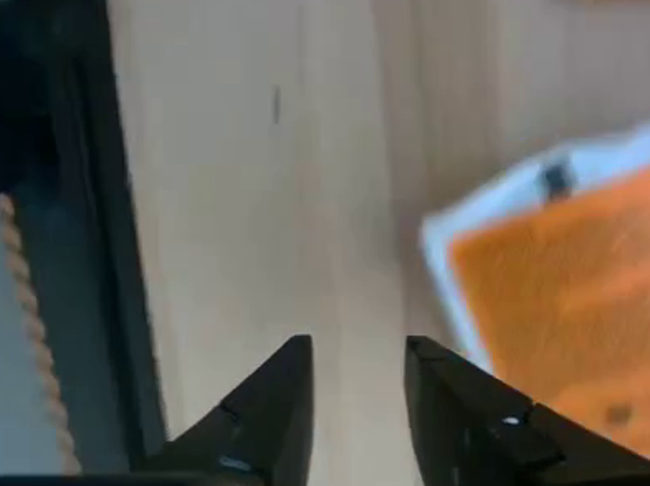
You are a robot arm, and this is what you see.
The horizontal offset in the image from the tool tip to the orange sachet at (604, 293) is 5.6 cm to the right.
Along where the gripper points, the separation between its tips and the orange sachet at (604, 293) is 1.9 cm.
